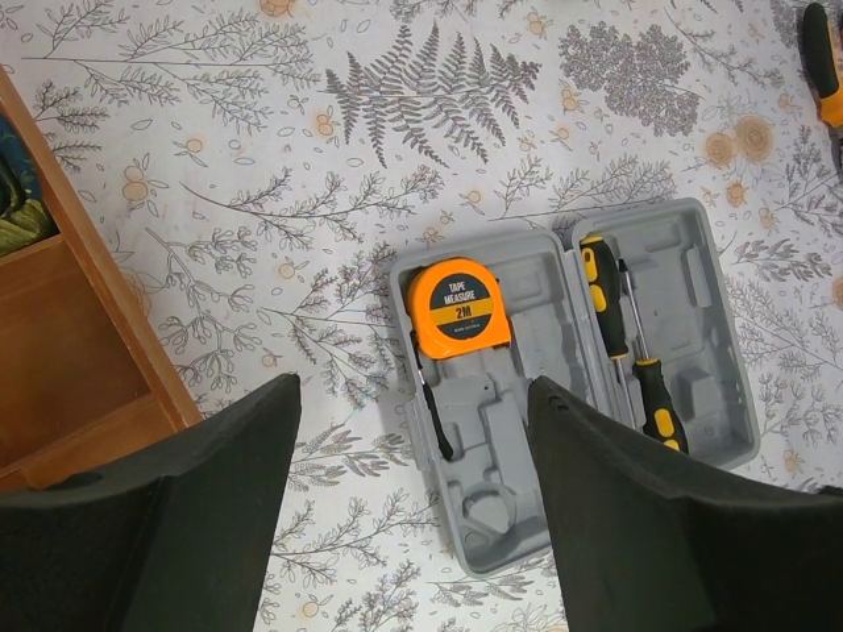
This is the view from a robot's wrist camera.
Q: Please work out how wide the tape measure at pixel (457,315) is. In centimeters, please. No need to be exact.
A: About 6 cm
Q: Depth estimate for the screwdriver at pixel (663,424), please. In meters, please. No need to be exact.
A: About 0.35 m
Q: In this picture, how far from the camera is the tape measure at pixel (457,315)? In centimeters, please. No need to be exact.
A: About 31 cm
